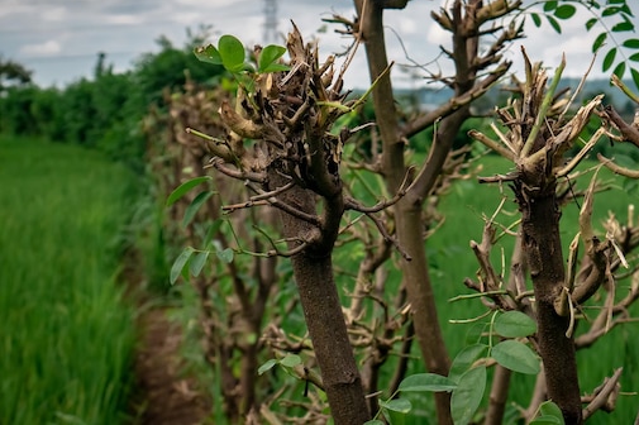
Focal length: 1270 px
To grasp the small twig near (602, 395), the gripper must open about 1.3 cm.
The range from the camera to the small twig near (602, 395) is 115.6 cm.
In the real scene, the green leaf near (427, 383) and the small twig near (602, 395) are separated by 17.2 cm, point to point.
